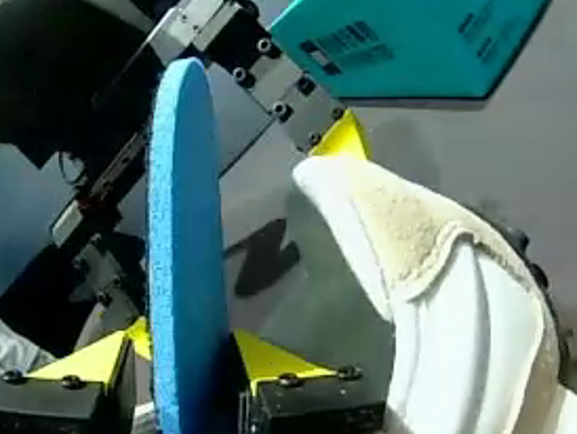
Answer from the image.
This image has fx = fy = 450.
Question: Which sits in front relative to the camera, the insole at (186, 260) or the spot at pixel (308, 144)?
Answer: the insole at (186, 260)

